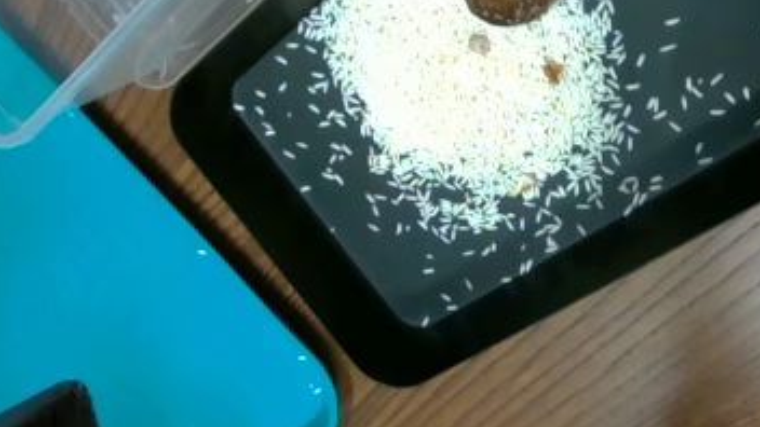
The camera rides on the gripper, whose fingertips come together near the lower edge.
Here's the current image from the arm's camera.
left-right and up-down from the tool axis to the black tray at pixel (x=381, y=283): left by 28 mm, then down by 144 mm
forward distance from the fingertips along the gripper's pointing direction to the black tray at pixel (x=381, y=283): 246 mm
